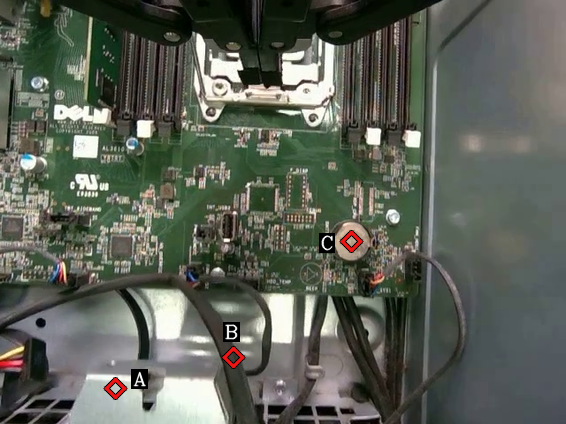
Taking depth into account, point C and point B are 90 millimeters apart.
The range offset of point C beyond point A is 80 millimeters.
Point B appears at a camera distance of 120 millimeters.
